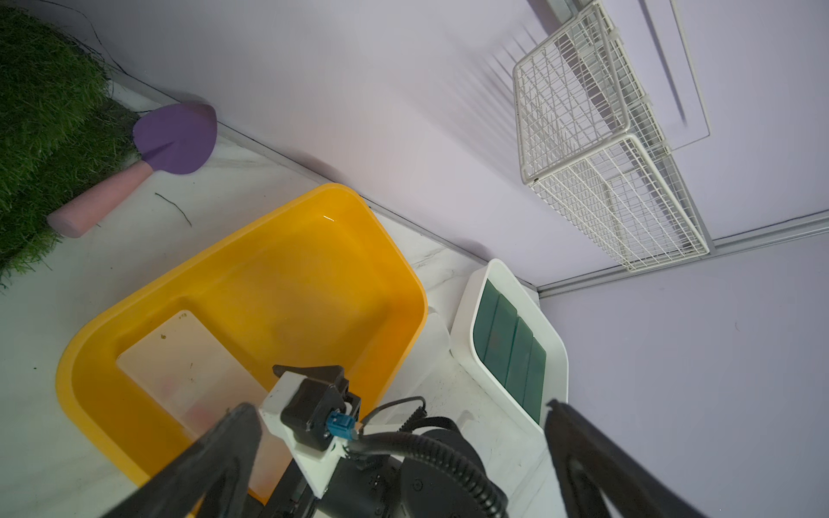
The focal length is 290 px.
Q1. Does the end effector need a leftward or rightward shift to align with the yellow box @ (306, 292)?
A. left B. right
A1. A

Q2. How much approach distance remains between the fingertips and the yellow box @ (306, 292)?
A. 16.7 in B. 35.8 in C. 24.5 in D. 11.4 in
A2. D

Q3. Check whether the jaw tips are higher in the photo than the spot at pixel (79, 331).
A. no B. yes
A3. A

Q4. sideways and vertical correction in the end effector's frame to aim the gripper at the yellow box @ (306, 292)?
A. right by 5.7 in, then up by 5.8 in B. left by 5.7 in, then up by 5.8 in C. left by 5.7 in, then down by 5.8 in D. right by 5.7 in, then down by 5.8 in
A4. C

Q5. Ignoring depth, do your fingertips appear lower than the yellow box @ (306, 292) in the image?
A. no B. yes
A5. B

